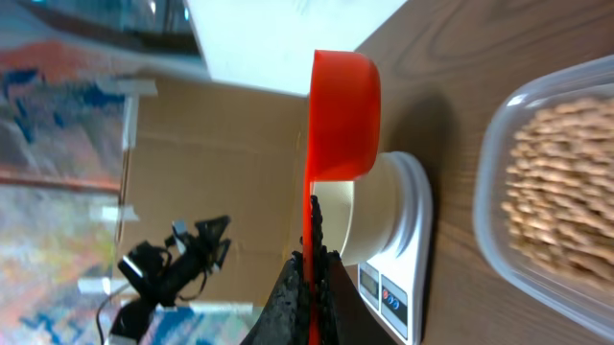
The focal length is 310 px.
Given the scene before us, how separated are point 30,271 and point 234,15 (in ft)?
3.75

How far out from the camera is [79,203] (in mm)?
1083

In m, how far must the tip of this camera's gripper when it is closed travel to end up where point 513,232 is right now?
0.15

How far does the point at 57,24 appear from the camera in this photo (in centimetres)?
102.7

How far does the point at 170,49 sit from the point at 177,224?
0.66m

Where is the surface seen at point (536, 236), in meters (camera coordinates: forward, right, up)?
(0.173, 0.131, -0.037)

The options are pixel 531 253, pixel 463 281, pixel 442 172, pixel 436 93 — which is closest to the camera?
pixel 531 253

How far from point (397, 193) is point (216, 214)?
0.90 m

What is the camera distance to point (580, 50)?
0.22 m

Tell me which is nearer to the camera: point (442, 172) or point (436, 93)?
point (442, 172)

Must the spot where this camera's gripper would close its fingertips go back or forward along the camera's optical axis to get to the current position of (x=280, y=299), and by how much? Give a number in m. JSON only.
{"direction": "back", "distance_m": 0.025}

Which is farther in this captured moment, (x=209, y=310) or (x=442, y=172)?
(x=209, y=310)

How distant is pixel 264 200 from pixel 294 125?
30.4 centimetres

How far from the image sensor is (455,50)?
349 mm

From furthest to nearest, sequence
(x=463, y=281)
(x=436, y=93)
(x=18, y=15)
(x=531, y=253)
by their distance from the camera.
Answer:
(x=18, y=15) → (x=436, y=93) → (x=463, y=281) → (x=531, y=253)

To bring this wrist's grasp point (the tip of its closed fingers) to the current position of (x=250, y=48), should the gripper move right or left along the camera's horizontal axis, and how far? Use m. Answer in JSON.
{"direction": "left", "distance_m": 0.130}

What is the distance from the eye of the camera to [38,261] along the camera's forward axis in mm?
1073

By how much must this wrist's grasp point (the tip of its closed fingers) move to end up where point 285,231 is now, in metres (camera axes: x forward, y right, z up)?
(1.094, -0.070, -0.196)

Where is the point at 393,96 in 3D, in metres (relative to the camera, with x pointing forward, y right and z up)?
(0.480, 0.139, 0.115)

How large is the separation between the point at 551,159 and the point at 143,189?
1.17 meters

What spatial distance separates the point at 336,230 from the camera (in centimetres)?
46.1

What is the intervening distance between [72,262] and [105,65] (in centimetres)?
69.8

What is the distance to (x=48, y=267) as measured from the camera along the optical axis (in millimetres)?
1078

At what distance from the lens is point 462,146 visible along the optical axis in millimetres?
319

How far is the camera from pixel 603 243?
5.84 inches

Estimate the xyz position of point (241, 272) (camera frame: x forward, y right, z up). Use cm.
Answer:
(116.9, -23.6, -38.3)

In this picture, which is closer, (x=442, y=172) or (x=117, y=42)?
(x=442, y=172)
